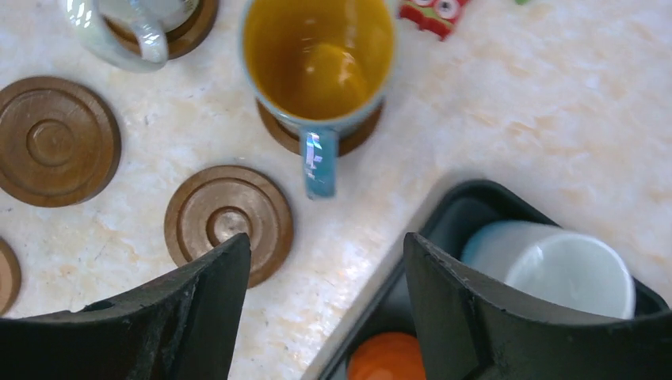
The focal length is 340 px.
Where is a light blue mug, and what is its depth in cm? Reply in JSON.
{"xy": [315, 43], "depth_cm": 28.3}
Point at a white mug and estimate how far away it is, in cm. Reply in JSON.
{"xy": [150, 17], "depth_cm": 24.7}
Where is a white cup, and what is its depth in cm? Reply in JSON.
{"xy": [554, 263], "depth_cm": 27.3}
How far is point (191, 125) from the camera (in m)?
0.30
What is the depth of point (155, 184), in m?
0.30
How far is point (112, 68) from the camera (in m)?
0.29
